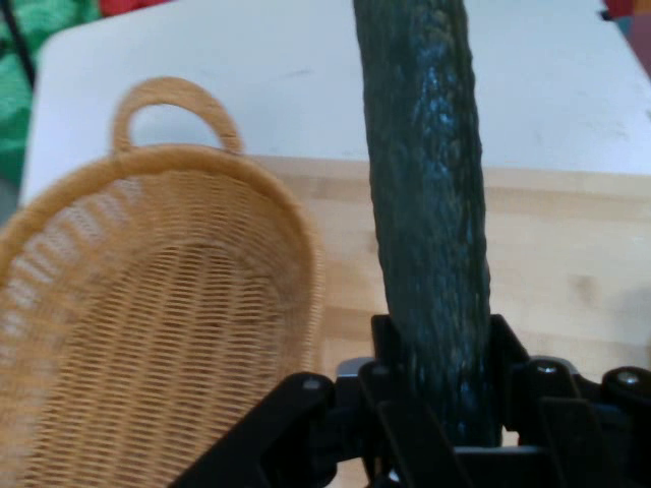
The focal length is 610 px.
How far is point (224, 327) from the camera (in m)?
0.46
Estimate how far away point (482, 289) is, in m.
0.16
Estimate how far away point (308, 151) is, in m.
0.54
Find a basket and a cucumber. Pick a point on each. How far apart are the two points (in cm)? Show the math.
Basket: at (143, 334), depth: about 47.7 cm
Cucumber: at (428, 204), depth: about 15.0 cm
Difference in the image plane: about 18.4 cm
Depth difference = 47.7 - 15.0 = 32.7 cm
Distance = sqrt(difference in the image plane^2 + depth difference^2) = sqrt(18.4^2 + 32.7^2) = 37.5 cm
